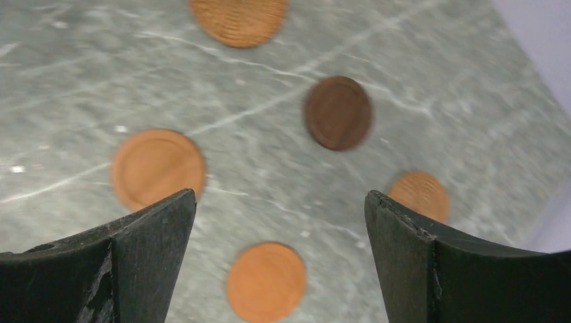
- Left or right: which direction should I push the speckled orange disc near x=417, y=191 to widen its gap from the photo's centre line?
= right
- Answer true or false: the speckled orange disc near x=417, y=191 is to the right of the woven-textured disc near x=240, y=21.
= true
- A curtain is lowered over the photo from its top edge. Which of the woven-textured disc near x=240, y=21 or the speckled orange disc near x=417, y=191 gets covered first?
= the woven-textured disc
